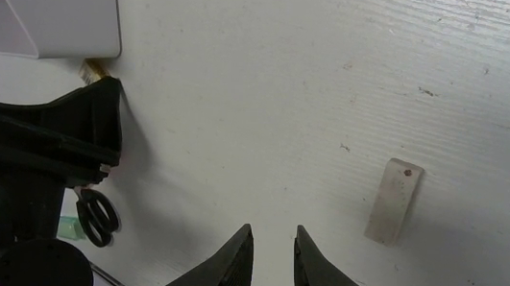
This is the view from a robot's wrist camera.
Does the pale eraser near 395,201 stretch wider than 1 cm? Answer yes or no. Yes.
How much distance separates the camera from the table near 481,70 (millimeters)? 196 mm.
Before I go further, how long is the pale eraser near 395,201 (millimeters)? 55 mm.
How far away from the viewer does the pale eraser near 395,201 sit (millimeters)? 230 mm.
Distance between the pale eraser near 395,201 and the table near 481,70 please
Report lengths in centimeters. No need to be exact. 9 cm.
